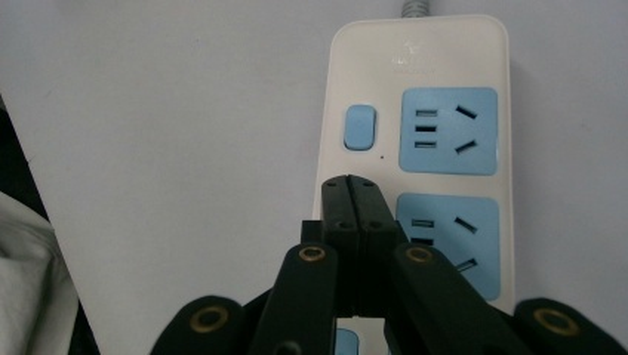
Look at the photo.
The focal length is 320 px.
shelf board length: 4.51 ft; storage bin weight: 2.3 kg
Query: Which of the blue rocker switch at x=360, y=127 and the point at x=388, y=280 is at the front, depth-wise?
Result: point at x=388, y=280
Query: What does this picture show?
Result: It shows a black gripper held over a white and blue power strip on a pale surface.
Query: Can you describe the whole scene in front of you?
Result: A white power strip with light blue socket panels and a blue switch lies on a pale, flat surface, with a grey cord coming out of its far end. My black gripper reaches in from the bottom of the view, its jaws closed over part of the strip. At the left edge, past the side of the surface, there is a dark area and some pale fabric.
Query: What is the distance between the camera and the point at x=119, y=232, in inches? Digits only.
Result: 6.9
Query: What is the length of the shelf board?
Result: The shelf board is 4.51 ft long.
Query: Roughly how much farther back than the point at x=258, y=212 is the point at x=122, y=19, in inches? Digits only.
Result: 2.0
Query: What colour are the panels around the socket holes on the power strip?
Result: Light blue
